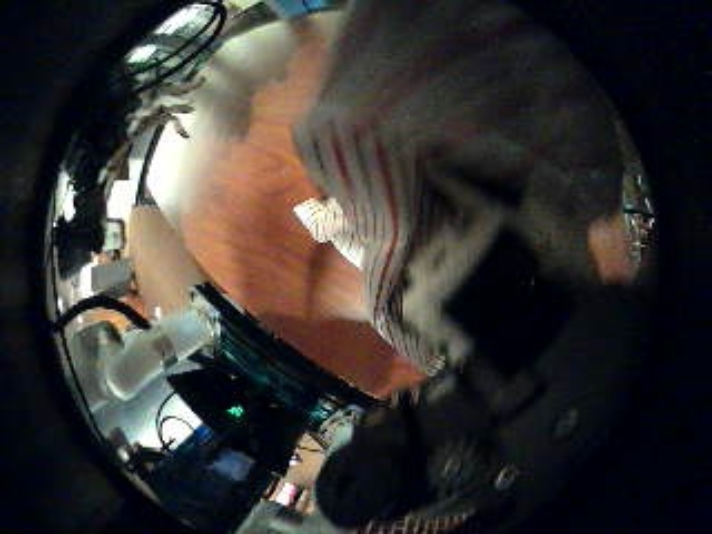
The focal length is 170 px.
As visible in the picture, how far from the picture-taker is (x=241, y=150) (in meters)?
0.18

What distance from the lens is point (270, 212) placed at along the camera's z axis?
184mm

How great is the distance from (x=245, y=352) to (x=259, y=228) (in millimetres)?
311

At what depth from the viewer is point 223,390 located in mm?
320

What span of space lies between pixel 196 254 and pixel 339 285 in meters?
0.27

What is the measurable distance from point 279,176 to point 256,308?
177mm

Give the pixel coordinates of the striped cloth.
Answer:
(412, 201)

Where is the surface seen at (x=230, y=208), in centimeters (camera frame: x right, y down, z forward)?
(-16.9, -7.7, 19.8)

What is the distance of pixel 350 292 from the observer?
17.9 centimetres

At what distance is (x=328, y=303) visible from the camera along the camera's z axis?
18.7 centimetres

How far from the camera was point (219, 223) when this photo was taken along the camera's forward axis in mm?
208

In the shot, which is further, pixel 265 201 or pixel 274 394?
pixel 274 394

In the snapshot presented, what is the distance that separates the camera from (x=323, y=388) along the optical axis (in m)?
0.29

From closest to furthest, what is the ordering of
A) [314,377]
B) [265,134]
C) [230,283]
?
1. [265,134]
2. [230,283]
3. [314,377]

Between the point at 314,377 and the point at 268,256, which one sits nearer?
the point at 268,256

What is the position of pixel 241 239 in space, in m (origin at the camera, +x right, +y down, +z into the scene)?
(-0.147, -0.032, 0.201)

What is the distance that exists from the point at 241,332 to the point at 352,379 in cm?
26.7

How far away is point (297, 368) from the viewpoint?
1.001ft
